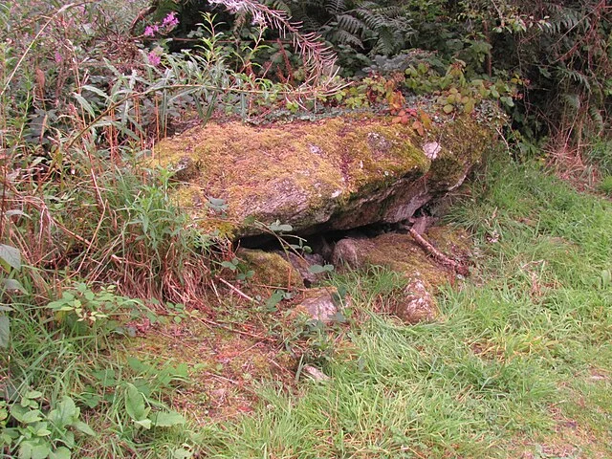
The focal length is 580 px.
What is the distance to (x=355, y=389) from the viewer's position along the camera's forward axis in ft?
8.91

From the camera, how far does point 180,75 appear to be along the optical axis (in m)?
2.73

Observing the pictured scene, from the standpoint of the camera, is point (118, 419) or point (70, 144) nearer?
point (118, 419)

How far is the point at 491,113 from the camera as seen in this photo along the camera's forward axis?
454 cm

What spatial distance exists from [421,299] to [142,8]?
2.94 m

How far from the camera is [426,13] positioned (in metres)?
5.28

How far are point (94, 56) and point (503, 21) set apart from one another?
3018 mm

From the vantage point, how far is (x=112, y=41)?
408 centimetres

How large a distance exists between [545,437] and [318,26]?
3.82 m

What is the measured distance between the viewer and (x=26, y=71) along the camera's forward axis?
3.16 m

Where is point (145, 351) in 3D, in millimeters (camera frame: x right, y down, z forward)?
(-741, 564, 2691)

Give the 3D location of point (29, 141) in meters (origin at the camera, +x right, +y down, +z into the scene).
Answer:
(-1.53, -0.49, 3.22)

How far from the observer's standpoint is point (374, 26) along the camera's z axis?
4.96m

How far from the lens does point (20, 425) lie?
2180 millimetres

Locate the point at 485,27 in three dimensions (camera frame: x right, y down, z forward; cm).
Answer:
(153, -172, 496)

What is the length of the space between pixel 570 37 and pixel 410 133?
247 centimetres

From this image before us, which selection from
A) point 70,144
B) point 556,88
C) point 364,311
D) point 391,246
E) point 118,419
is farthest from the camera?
point 556,88

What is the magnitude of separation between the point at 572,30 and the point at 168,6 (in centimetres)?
367

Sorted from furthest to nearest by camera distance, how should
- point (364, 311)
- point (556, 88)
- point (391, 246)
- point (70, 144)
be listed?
point (556, 88)
point (391, 246)
point (364, 311)
point (70, 144)

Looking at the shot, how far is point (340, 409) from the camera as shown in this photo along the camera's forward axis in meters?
2.60

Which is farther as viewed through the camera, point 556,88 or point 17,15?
point 556,88

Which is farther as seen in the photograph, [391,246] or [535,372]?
[391,246]

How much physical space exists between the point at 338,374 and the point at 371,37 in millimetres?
3215
